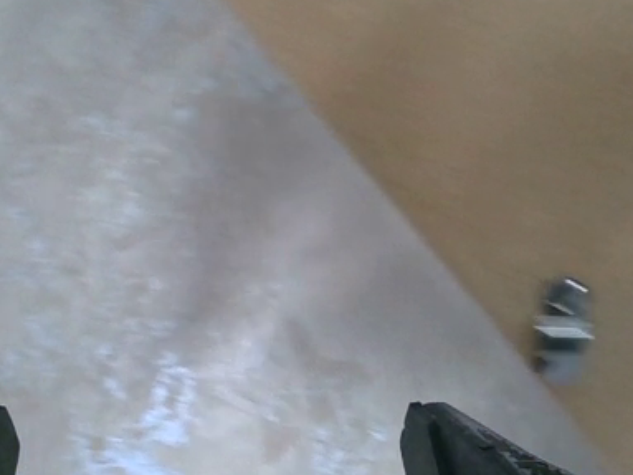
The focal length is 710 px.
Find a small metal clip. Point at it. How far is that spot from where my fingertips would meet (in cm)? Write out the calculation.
Where the fingertips would meet: at (211, 420), depth ≈ 14.8 cm
Small metal clip: at (561, 321), depth ≈ 23.0 cm
Forward = object depth − fingertip depth = 23.0 − 14.8 = 8.2 cm
Right of the fingertips ≈ 10.9 cm
Down from the fingertips ≈ -1.8 cm
Straight-line distance = √(forward² + right² + down²) = √(8.2² + 10.9² + (-1.8)²) = 13.8 cm
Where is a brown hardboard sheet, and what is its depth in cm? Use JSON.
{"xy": [620, 76], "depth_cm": 21.3}
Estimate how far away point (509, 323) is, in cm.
23.2
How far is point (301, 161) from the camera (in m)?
0.233
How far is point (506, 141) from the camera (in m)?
0.222
